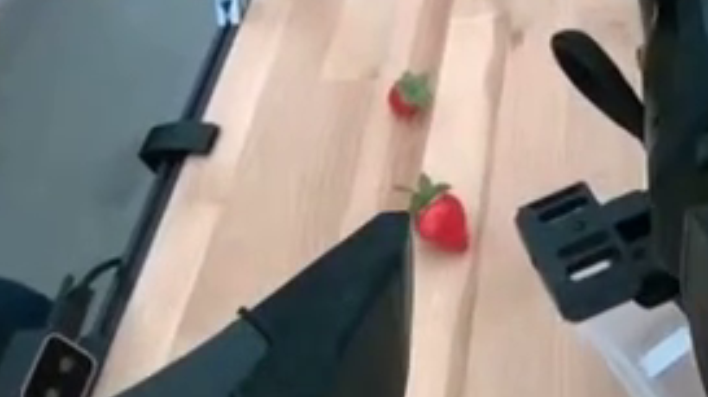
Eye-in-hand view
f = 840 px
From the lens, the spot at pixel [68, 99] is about 212.1 centimeters away.
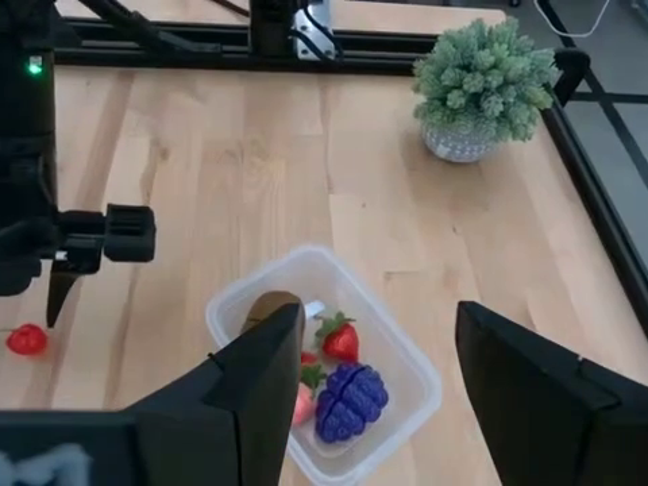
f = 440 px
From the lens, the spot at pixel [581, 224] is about 48.7 centimeters away.
